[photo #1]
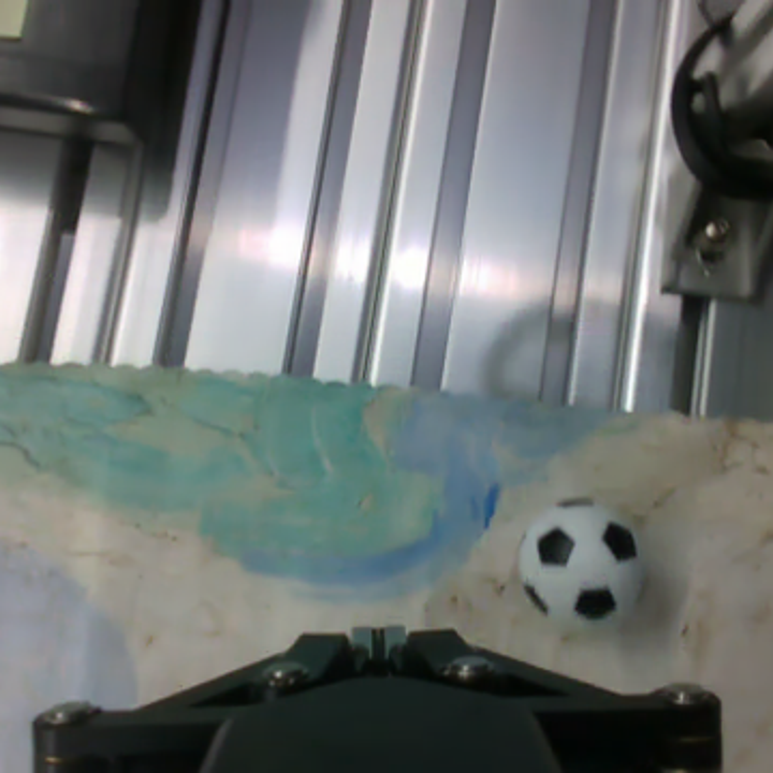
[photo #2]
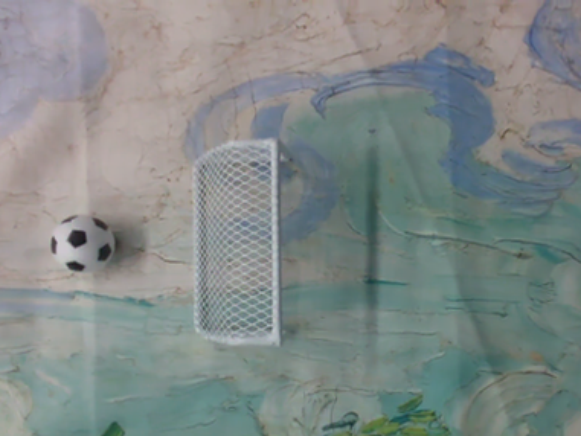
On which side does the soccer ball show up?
Left.
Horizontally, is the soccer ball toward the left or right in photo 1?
Right.
